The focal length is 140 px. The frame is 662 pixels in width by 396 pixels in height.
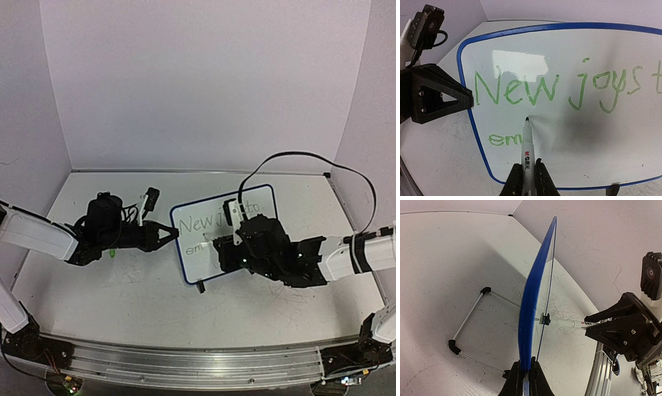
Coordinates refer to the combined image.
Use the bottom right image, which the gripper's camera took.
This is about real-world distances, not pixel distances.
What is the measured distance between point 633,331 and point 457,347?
0.845ft

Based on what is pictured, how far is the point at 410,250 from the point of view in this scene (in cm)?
22.1

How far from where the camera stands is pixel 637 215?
0.416m

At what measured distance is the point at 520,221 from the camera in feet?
2.341

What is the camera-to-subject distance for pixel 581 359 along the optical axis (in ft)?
1.157

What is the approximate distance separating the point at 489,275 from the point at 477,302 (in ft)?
0.288

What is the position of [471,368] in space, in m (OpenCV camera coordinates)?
(-0.089, 0.115, 0.186)

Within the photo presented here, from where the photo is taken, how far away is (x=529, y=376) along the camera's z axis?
0.074 meters

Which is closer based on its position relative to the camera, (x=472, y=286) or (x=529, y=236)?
(x=472, y=286)

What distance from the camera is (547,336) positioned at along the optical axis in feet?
1.083

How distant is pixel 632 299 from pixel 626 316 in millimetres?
39

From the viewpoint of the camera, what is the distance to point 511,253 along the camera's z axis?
0.450m

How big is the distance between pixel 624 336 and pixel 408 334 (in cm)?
31.0

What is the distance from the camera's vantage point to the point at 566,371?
296mm

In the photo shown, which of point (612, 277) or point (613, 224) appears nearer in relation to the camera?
point (613, 224)

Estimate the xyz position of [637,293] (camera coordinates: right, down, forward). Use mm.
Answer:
(539, -10, 536)

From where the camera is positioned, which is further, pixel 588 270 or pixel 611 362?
pixel 588 270

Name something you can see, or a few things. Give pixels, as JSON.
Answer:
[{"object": "wire stand", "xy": [452, 344]}]
